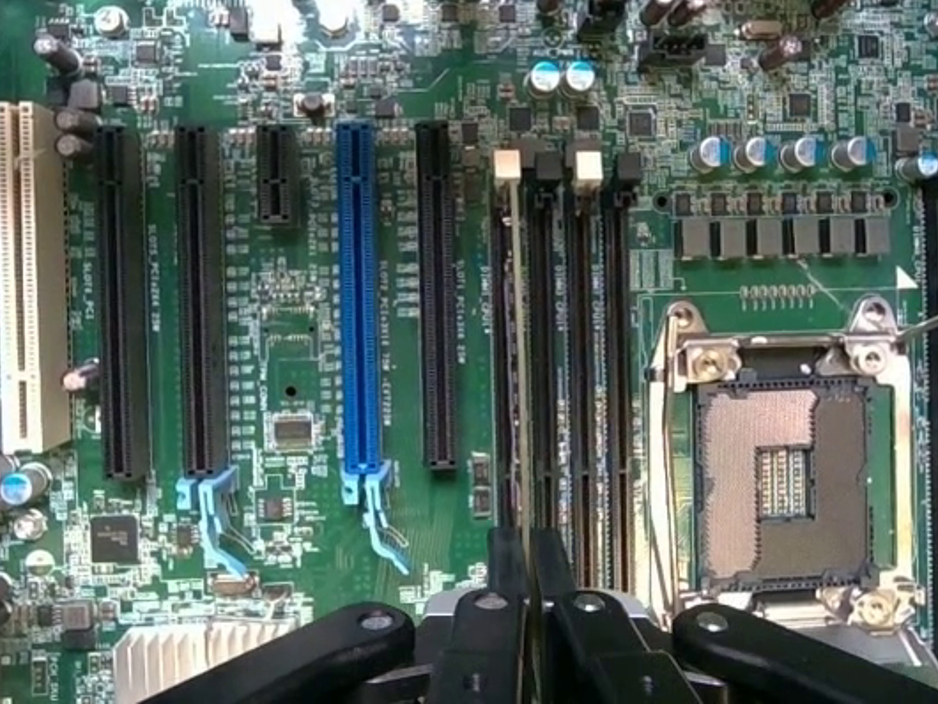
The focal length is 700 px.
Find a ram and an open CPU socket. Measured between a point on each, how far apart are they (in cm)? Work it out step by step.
Ram: at (515, 367), depth ≈ 18.9 cm
Open CPU socket: at (781, 474), depth ≈ 19.5 cm
Gap across the image ≈ 8.1 cm
Depth gap = 19.5 - 18.9 = 0.6 cm
Straight-line distance = sqrt(gap across the image^2 + depth gap^2) = sqrt(8.1^2 + 0.6^2) = 8.1 cm
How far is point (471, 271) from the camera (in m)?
0.190
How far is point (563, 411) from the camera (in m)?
0.191
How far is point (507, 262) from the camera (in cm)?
19.0
